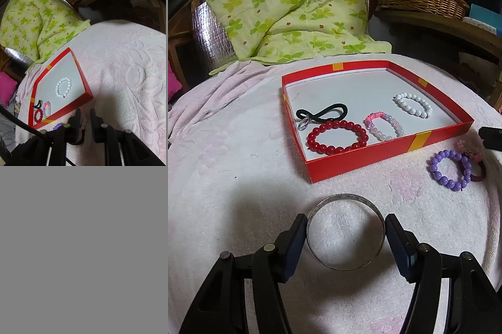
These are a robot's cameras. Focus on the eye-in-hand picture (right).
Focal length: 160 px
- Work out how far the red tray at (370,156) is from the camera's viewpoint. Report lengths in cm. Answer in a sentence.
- From the viewpoint of this photo, the red tray at (370,156) is 15.2 cm away.
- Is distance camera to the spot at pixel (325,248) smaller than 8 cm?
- No
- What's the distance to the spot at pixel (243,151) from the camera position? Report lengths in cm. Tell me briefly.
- The spot at pixel (243,151) sits 20.0 cm from the camera.
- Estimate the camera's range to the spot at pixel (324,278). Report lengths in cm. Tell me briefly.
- The spot at pixel (324,278) sits 10.4 cm from the camera.
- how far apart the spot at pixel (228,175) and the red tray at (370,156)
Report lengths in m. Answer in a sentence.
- The direct distance between the spot at pixel (228,175) and the red tray at (370,156) works out to 0.182 m.
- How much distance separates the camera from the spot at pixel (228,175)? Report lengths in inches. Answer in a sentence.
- The camera sees the spot at pixel (228,175) at a depth of 7.0 in.
